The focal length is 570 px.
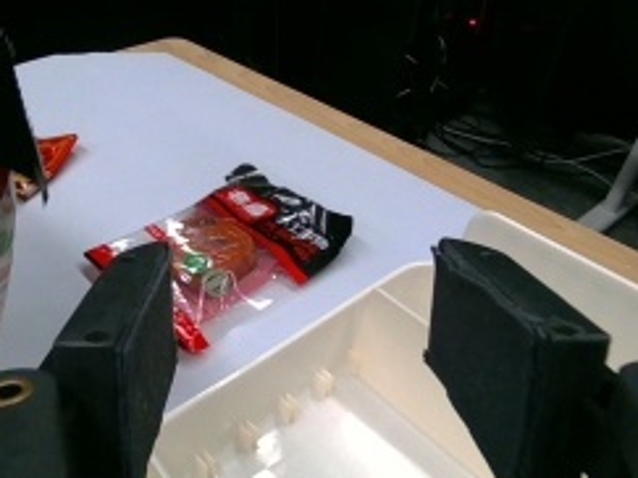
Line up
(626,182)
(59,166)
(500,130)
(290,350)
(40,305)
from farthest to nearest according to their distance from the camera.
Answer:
(500,130), (626,182), (59,166), (40,305), (290,350)

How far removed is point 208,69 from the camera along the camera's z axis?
654 millimetres

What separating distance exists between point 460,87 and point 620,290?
1992 millimetres

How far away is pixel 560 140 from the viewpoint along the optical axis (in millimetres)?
2064

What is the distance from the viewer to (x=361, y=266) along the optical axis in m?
0.393

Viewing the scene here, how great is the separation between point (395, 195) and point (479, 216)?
6.91 inches

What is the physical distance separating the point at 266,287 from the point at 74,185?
0.618 ft

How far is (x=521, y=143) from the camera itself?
1802mm

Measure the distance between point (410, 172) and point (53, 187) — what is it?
305mm

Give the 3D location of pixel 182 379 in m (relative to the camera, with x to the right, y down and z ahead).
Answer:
(-0.074, 0.076, 0.300)

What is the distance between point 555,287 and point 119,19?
139.1cm

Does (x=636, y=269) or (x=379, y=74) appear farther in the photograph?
(x=379, y=74)

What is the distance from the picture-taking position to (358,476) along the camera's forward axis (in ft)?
0.877

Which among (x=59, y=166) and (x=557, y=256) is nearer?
(x=557, y=256)

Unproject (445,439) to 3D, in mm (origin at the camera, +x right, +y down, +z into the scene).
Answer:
(60, 97, 282)

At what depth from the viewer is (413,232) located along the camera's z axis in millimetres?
431

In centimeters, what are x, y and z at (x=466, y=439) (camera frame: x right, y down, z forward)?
(6.7, 9.4, 27.2)

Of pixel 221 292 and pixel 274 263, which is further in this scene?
pixel 274 263

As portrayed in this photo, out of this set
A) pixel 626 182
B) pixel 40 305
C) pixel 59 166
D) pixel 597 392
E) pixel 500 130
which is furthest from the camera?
pixel 500 130

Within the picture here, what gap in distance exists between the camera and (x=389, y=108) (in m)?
1.793

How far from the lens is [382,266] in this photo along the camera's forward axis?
0.396m

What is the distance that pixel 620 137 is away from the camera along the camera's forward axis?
2038 mm

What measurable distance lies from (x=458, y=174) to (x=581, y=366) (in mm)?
474
